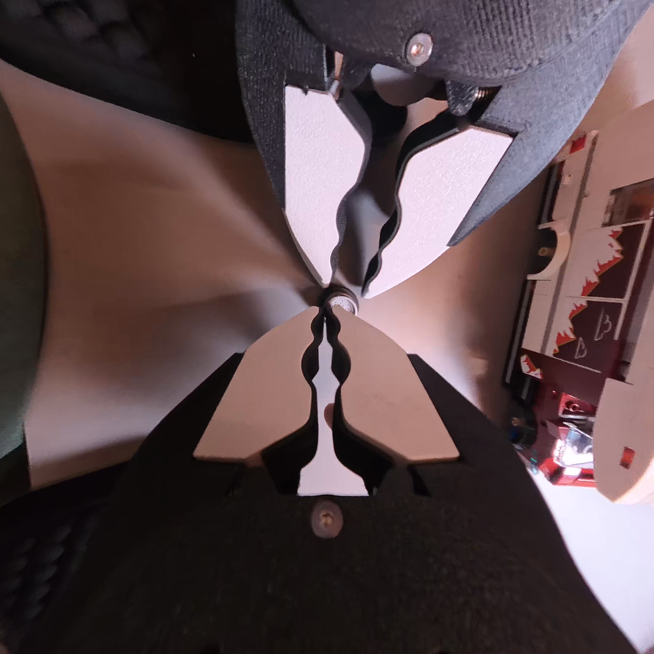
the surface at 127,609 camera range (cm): 4.0
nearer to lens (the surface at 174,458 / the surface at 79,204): surface at 174,458
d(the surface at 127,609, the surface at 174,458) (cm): 2.7
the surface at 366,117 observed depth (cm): 9.1
